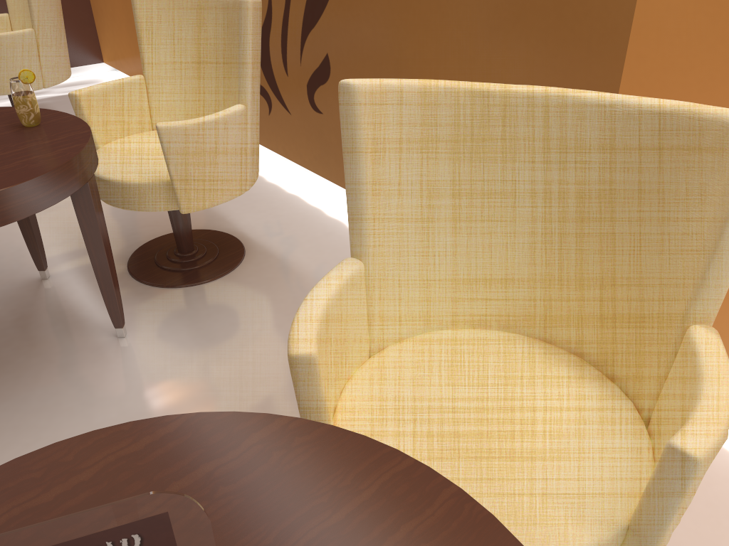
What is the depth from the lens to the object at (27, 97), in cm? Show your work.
Edges: (21, 69), (29, 127)
True span parallel to the image plane ≈ 18.2 cm
Span in the image = √((29 − 21)² + (127 − 69)²) = 59 px
Focal length ≈ 630 px
Distance from the camera = focal length × true span ÷ span in the image = 630 × 18.2 ÷ 59 = 194.3 cm
